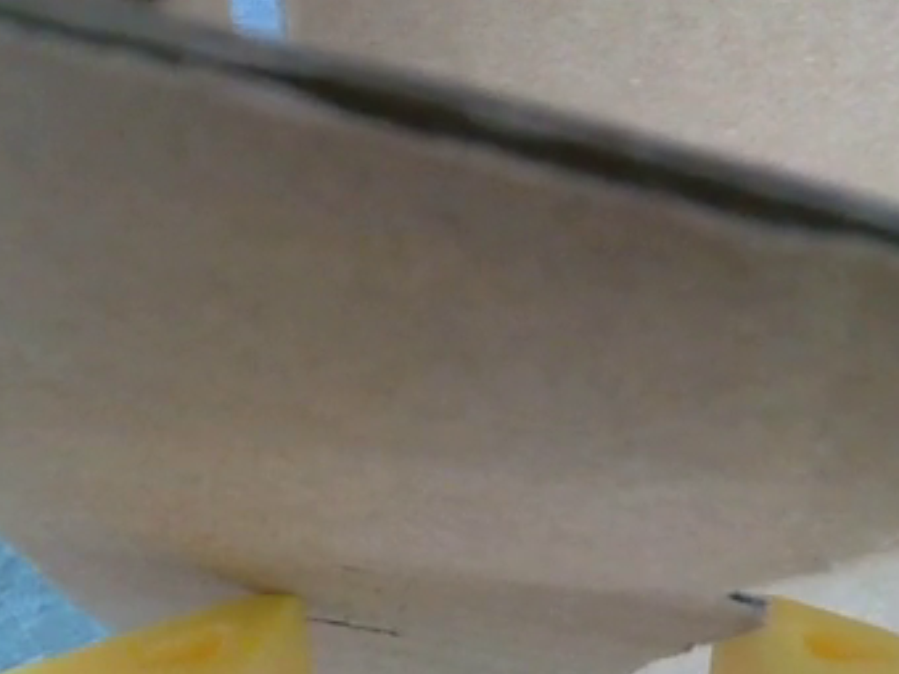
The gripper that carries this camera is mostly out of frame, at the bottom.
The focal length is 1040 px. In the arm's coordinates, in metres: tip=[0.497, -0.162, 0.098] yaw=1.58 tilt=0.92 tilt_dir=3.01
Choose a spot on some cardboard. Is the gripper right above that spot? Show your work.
Cardboard: pixel (503, 381)
Where the gripper would land: (508, 643)
Offset right in the image ≈ -0.008 m
Offset up in the image ≈ 0.009 m
Image right, in the arm's axes = (cos(yaw), sin(yaw)) = (cos(1.58), sin(1.58)) = (-0.009, 1.000)
Image up, in the arm's axes = (-sin(yaw), cos(yaw)) = (-1.000, -0.009)
Move = offset right × image right + offset up × image up = -0.008 × (-0.009, 1.000) + 0.009 × (-1.000, -0.009) = (-0.009, -0.008) m
Target = tip + move = (0.497, -0.162) + (-0.009, -0.008) = (0.488, -0.170) m
Distance to move = √((-0.009)² + (-0.008)²) = 0.012 m
Lined up (within 0.02 m)? 0.012 < 0.02, so yes
